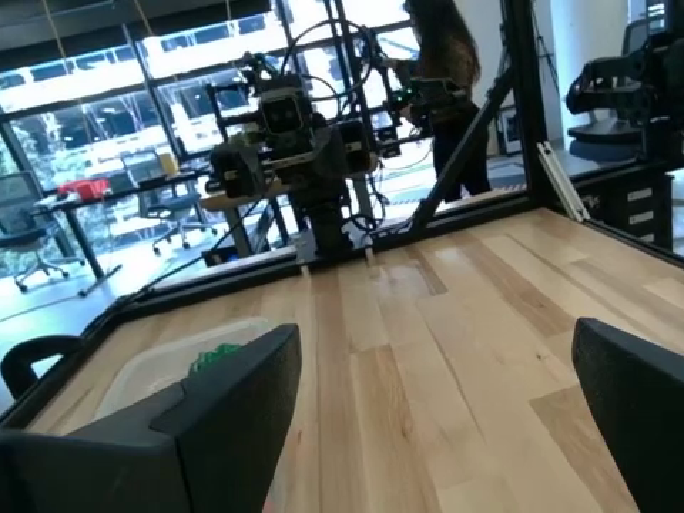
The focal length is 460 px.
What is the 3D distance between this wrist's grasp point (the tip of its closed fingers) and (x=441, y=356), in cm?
34.8

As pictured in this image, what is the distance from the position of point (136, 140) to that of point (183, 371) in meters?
4.336

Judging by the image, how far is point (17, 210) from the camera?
4.351 m

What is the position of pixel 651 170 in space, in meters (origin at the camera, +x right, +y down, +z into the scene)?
(0.543, -0.152, 0.753)

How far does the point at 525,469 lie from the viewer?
0.290m

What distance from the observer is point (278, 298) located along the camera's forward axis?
0.699m

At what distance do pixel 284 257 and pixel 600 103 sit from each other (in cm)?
61.4

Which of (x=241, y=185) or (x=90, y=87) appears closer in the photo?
(x=241, y=185)

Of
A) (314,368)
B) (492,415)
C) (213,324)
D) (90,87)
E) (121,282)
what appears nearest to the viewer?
(492,415)

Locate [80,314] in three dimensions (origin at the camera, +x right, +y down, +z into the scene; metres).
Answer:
(-1.863, 0.416, 3.510)

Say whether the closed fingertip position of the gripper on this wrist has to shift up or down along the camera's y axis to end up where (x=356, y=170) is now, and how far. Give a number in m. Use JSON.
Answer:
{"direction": "up", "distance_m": 0.129}

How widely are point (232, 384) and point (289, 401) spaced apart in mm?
27

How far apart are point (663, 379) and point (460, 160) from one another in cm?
71.3

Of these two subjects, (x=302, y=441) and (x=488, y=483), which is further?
(x=302, y=441)

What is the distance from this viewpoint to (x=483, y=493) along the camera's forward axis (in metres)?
0.284

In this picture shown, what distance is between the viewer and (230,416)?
7.3cm

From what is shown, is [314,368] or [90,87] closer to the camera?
[314,368]

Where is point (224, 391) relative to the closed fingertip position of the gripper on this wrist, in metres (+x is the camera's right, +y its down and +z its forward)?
(-0.040, 0.001, -0.034)

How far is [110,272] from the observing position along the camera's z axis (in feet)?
13.849

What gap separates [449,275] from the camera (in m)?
0.609

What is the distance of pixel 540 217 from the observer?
2.369 feet

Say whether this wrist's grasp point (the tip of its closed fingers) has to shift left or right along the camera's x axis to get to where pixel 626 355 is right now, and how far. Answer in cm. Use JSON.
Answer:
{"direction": "right", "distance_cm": 3.1}

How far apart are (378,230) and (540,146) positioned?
1.002 feet

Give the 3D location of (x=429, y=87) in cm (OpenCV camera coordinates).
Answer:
(39.8, -76.3, 205.9)

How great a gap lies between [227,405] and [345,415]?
1.135ft

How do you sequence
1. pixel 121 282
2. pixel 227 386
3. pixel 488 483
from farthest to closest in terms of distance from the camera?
pixel 121 282
pixel 488 483
pixel 227 386

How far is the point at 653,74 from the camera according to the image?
68.2 centimetres
